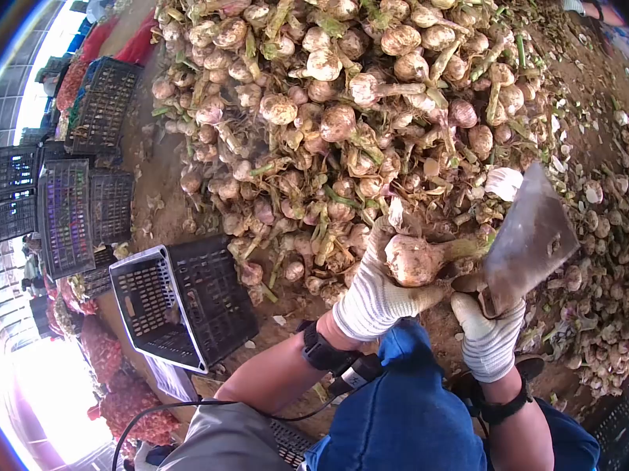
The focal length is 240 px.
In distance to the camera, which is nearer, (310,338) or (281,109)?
(310,338)

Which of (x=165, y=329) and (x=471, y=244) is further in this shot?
(x=165, y=329)

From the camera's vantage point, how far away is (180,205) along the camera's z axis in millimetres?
691

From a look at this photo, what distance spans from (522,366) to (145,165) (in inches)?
54.89

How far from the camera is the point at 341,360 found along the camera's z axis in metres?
0.244

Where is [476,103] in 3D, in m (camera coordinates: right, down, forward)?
(0.285, -0.242, 0.312)

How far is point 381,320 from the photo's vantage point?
0.197 meters

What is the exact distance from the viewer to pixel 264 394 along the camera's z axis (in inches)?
9.67

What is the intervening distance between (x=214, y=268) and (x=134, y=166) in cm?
66.4

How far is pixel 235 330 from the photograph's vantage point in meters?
0.555

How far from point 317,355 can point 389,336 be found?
0.608 ft

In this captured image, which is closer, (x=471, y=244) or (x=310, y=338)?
(x=471, y=244)

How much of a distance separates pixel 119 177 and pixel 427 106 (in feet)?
3.296

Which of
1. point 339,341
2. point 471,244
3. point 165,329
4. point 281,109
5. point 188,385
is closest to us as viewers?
point 471,244

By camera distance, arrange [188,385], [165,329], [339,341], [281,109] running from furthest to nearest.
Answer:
[165,329] > [188,385] > [281,109] > [339,341]

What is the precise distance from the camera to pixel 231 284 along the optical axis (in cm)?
59.0

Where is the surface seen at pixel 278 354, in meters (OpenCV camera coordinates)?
(-0.045, 0.145, 0.267)

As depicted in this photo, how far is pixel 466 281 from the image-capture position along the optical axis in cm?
19.5

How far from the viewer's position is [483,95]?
30.7 cm

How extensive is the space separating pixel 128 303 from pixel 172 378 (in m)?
0.272

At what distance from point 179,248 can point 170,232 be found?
0.344 meters

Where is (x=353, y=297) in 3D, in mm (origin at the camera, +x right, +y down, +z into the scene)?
(38, 61, 228)

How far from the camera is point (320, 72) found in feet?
0.911
